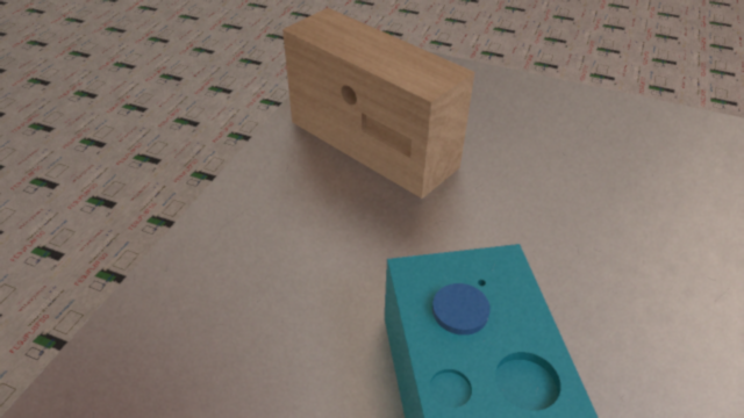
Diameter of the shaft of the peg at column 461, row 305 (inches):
1.5
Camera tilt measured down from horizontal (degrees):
45
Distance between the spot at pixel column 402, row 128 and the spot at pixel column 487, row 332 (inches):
9.1
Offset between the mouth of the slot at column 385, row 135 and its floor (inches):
0.3
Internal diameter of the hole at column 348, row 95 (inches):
0.8
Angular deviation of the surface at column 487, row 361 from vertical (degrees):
90
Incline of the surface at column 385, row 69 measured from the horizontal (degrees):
0
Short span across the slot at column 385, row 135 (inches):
0.9
